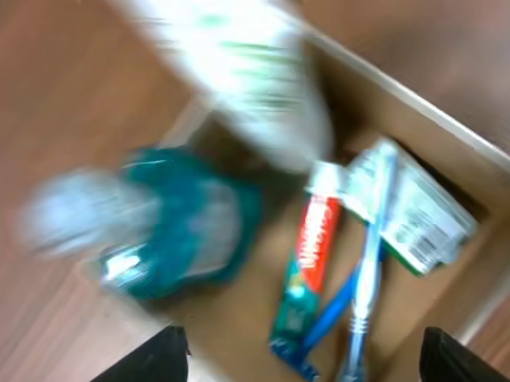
> How far left or right of the fingertips is the toothbrush seen at (366, 269) in cm? Round it. Count right as positive.
+4
> What forward advance puts the fingertips level with the toothbrush seen at (366, 269) in cm? Round it.
15
